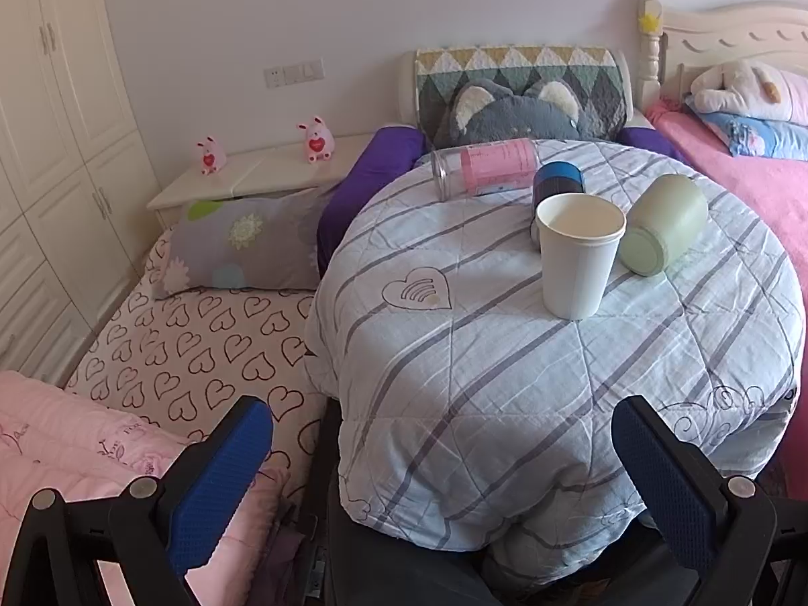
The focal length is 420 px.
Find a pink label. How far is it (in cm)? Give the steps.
Location: (486, 167)
Edges: (496, 142), (503, 190)
Apparent size = sqrt((503 - 496)**2 + (190 - 142)**2) = 49 px
Physical size ~ 6.2 cm
Distance = focal length * physical size / apparent size = 420 * 6.2 / 49 = 53.1 cm
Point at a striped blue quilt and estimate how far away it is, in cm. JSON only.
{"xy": [515, 375], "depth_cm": 30.5}
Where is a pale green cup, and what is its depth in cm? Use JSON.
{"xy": [663, 222], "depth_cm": 35.1}
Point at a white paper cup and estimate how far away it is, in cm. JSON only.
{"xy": [579, 263], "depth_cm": 30.2}
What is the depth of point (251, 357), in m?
0.93
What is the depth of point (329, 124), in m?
1.51
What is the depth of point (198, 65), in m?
1.37
